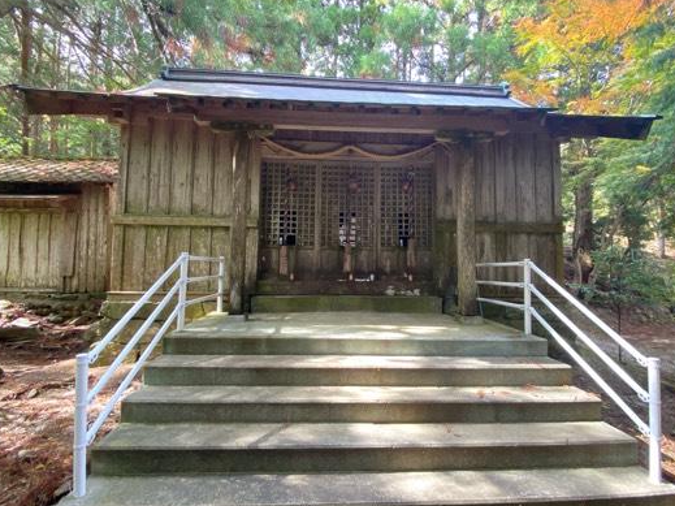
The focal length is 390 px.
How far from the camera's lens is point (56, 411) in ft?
12.9

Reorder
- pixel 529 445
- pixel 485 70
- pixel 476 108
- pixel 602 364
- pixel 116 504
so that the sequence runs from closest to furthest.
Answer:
pixel 116 504
pixel 529 445
pixel 476 108
pixel 602 364
pixel 485 70

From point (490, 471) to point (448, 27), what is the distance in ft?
43.3

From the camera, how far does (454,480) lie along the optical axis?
2.47 metres

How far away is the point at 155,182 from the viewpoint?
215 inches

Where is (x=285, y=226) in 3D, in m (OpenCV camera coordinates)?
(-0.81, -0.41, 6.08)

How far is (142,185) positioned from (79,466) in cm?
405

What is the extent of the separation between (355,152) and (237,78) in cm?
237

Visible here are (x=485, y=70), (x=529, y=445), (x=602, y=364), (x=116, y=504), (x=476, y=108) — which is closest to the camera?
(x=116, y=504)

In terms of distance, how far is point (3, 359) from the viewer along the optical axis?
5659 millimetres

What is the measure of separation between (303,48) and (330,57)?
1675mm

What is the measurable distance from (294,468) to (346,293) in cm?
346

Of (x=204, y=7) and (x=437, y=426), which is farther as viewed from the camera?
(x=204, y=7)

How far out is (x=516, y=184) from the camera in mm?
5758

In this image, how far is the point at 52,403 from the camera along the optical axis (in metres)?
4.12

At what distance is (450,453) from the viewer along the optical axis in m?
2.60

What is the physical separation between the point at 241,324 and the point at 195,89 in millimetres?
3420

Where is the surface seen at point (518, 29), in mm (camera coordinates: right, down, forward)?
(4882, -6049, 10426)

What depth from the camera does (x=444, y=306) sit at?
5547 millimetres

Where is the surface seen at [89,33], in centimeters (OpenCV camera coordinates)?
(-454, -402, 709)

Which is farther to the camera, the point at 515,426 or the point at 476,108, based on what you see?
the point at 476,108

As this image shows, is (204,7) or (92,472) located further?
(204,7)

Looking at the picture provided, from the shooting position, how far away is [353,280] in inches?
236
